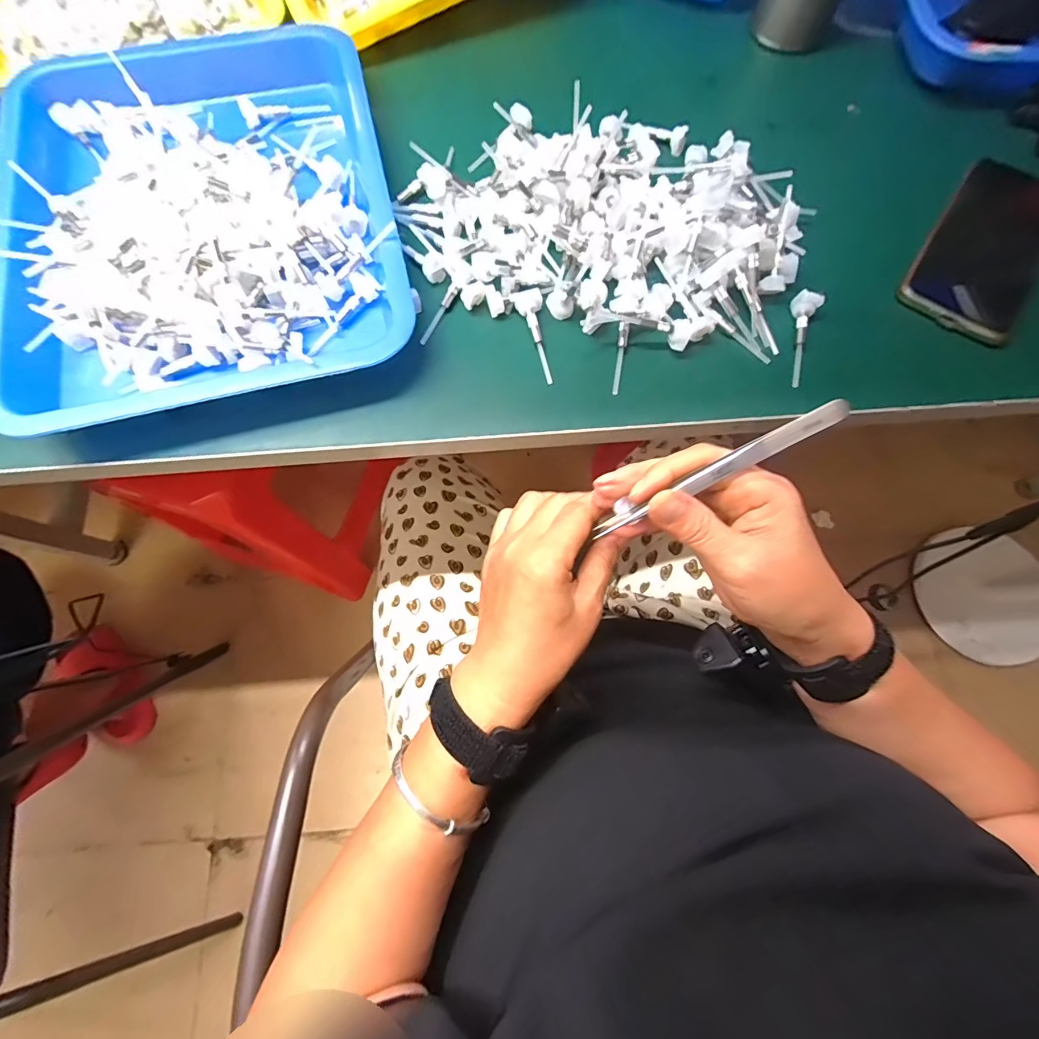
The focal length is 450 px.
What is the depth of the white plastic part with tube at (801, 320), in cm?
30.5
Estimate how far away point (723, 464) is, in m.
0.223
